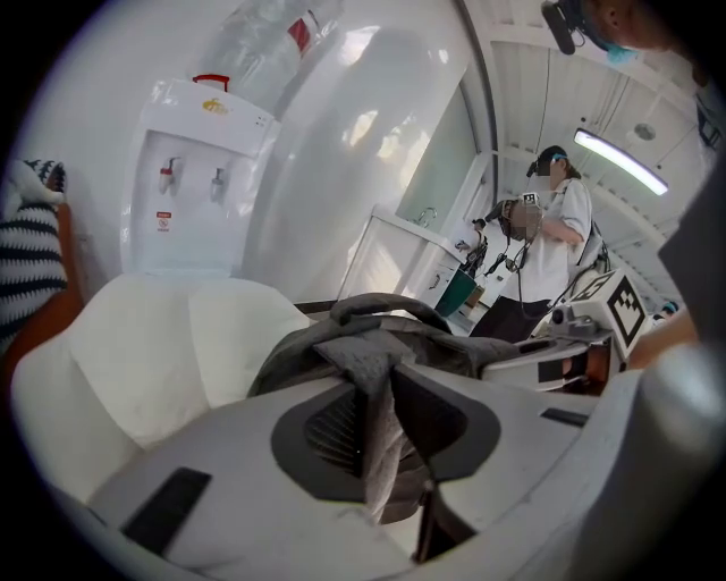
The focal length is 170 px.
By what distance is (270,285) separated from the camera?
0.792 m

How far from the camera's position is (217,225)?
29.0 cm

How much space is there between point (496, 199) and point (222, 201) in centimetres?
494.8

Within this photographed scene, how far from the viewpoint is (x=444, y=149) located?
1.392 m

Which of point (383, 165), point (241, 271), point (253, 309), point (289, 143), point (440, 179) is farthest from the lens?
point (440, 179)

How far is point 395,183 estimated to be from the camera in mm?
1036

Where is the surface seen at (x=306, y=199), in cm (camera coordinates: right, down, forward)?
(-28.8, -38.6, 70.4)

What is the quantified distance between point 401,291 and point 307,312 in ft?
2.002

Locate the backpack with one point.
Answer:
[374,318]

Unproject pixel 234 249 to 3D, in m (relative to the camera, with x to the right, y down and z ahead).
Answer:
(-0.325, -0.084, 0.342)

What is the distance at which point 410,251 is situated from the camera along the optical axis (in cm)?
92.1

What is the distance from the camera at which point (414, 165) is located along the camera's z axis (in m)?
1.064

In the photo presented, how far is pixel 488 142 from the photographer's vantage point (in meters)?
1.778

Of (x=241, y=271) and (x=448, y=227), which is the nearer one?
(x=241, y=271)

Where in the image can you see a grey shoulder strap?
(380,352)

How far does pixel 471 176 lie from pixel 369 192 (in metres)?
2.346

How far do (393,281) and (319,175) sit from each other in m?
0.674

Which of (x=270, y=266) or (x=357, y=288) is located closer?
(x=270, y=266)

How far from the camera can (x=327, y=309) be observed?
46.88 inches
